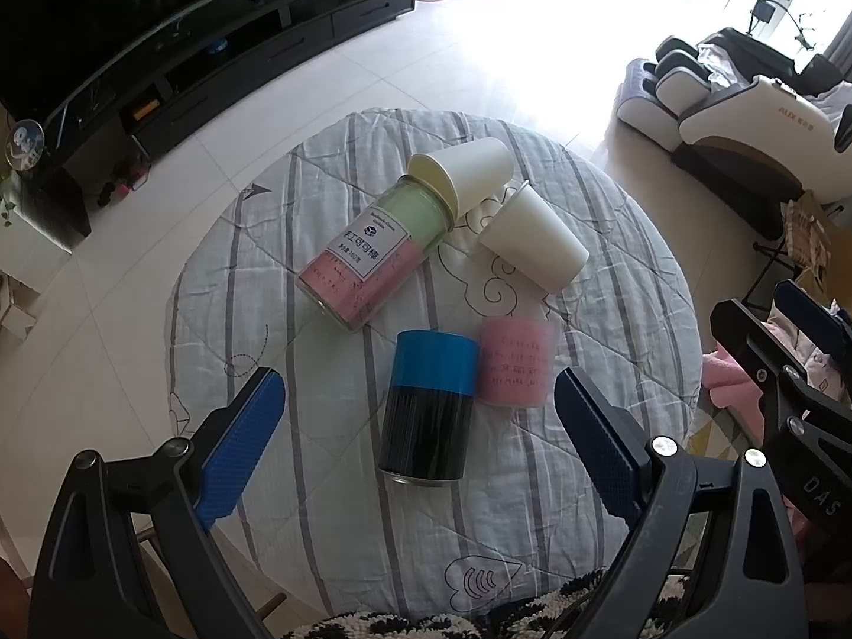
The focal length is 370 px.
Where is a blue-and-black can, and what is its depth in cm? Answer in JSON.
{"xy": [426, 423], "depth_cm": 24.0}
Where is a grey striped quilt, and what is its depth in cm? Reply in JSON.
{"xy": [347, 538], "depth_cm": 24.6}
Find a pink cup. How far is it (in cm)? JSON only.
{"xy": [518, 349], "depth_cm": 26.7}
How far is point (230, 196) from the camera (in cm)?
121.3
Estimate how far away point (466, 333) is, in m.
0.324
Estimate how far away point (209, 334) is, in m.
0.309
